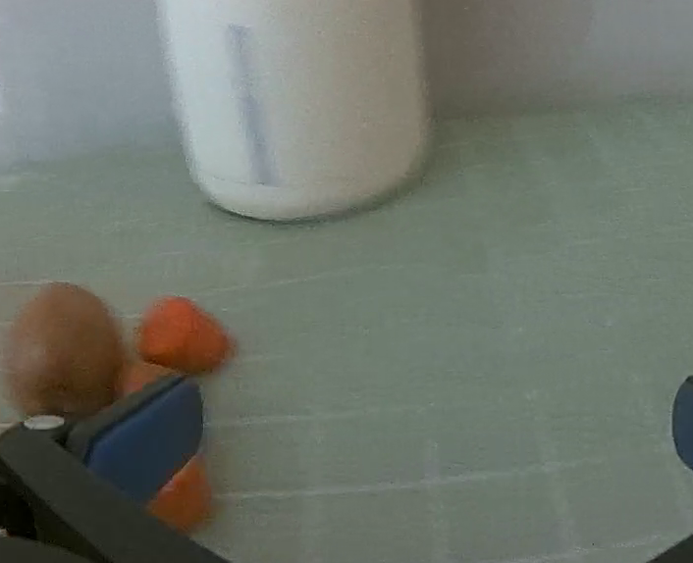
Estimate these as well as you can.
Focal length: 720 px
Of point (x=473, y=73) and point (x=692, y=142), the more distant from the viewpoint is point (x=473, y=73).
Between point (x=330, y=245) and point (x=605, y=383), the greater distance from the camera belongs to point (x=330, y=245).
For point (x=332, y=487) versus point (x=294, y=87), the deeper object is point (x=294, y=87).
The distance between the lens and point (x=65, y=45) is 445 mm.
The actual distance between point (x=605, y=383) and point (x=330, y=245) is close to 147 mm.
